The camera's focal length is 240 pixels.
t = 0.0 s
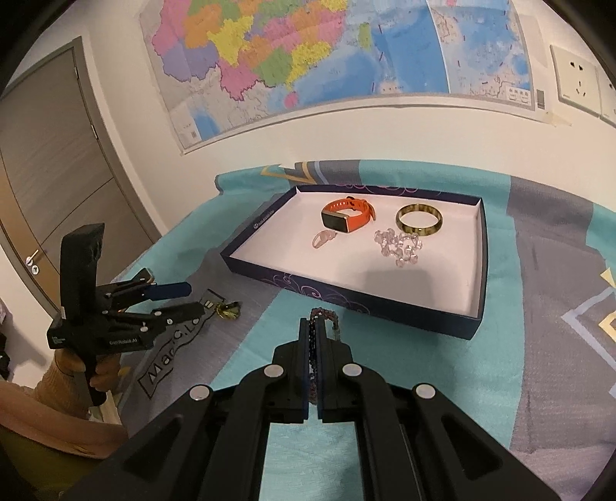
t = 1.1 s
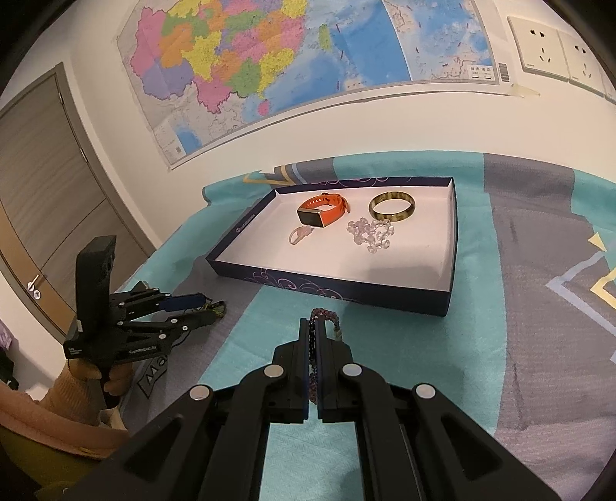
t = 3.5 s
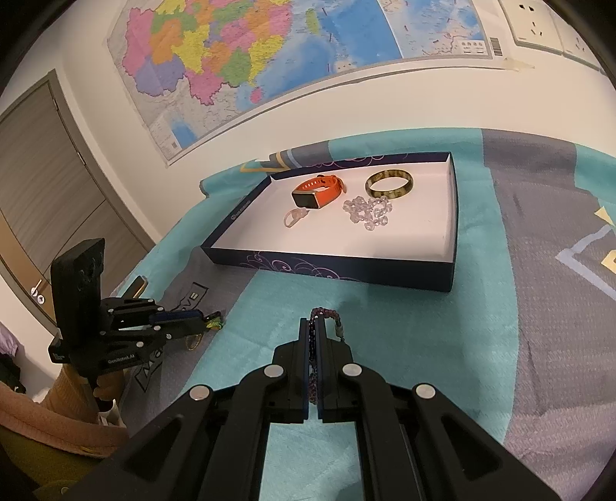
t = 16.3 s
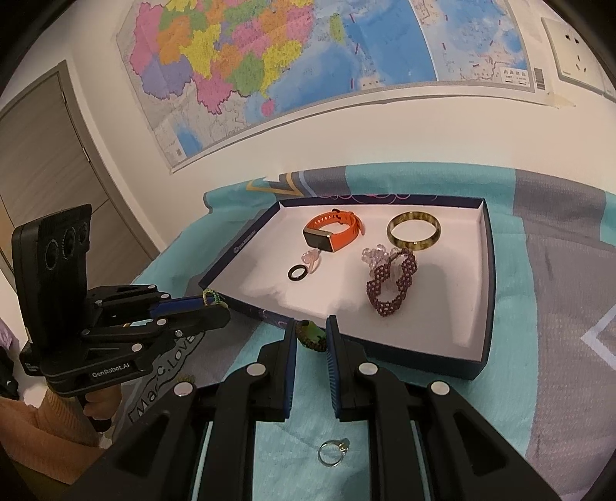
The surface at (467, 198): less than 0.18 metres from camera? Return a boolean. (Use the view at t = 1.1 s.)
false
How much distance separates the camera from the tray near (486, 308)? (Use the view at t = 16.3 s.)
0.139 metres
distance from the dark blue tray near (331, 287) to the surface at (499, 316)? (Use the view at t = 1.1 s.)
0.150 metres
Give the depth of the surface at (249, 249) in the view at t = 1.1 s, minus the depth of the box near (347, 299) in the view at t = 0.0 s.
0.135 metres
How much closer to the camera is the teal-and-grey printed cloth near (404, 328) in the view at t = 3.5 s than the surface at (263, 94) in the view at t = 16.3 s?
0.172 metres
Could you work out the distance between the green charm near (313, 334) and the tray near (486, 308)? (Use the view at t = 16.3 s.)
0.131 metres
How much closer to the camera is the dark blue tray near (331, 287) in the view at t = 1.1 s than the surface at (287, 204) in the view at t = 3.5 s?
0.135 metres
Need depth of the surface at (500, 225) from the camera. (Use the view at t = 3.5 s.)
0.167 metres
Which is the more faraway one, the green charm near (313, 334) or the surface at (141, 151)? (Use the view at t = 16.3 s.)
the surface at (141, 151)
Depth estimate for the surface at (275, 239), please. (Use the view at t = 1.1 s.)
0.332 metres
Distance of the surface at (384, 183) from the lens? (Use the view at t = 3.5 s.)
0.283 metres
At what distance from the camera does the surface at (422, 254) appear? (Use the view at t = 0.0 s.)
0.237 metres
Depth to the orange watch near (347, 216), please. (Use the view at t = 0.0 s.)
0.284 metres
